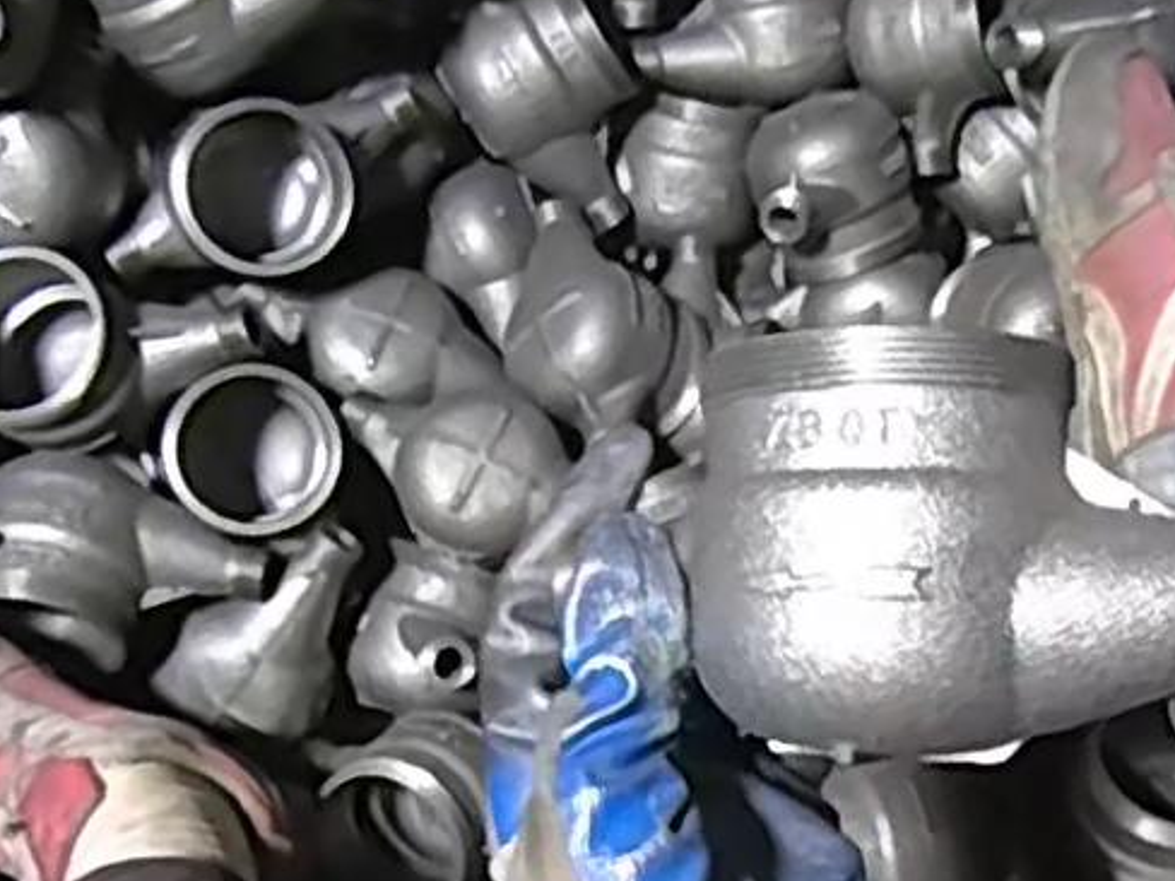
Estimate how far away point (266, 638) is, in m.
0.721
